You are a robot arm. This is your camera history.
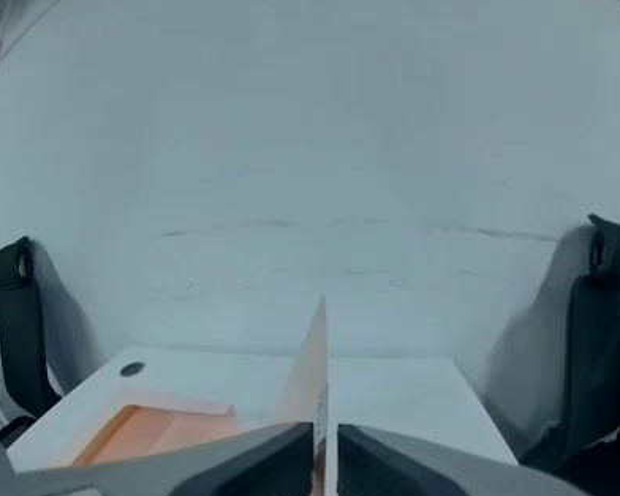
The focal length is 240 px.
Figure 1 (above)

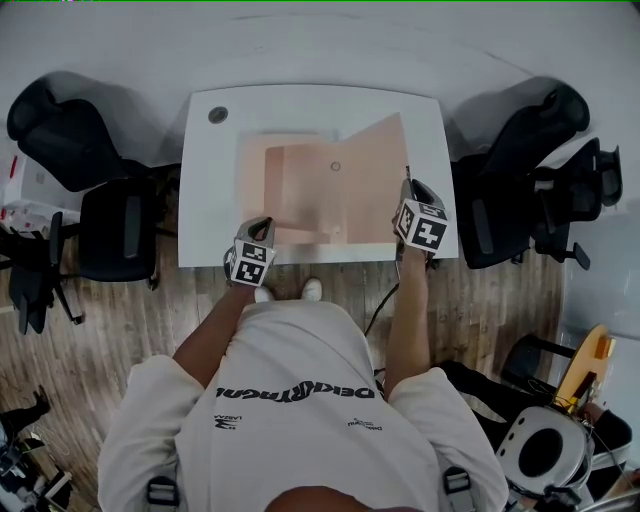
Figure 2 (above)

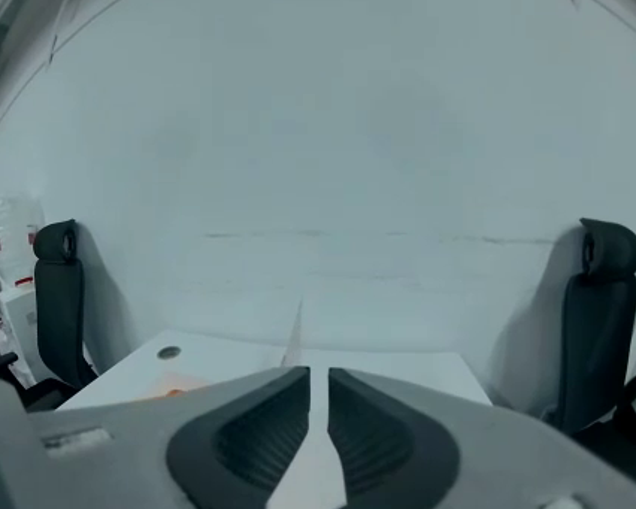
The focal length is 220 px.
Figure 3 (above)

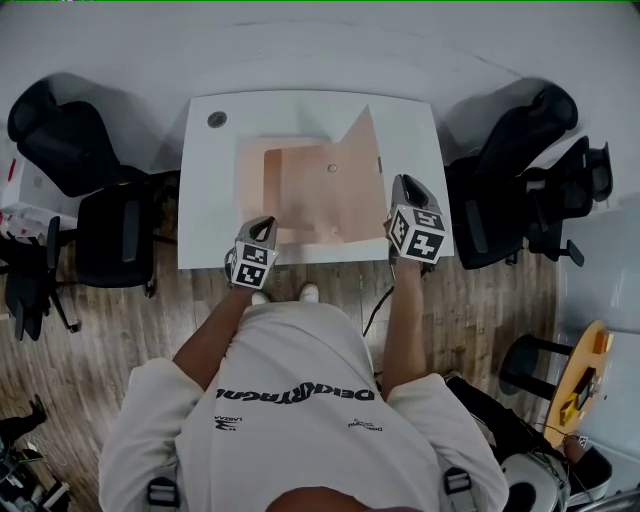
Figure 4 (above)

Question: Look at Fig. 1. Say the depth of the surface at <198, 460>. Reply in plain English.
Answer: I'd say 0.053 m.

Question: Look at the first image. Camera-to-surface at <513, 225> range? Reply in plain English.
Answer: I'd say 0.462 m.

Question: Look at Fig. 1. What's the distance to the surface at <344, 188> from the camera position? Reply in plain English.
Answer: Close to 0.504 m.

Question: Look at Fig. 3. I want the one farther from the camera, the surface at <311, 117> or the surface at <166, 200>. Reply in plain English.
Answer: That's the surface at <166, 200>.

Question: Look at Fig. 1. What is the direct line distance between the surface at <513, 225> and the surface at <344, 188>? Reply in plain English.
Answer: Straight line: 0.408 m.

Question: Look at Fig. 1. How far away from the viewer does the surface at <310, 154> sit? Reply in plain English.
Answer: Its depth is about 0.503 m.

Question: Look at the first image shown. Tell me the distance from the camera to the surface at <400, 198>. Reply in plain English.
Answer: Around 0.492 m.

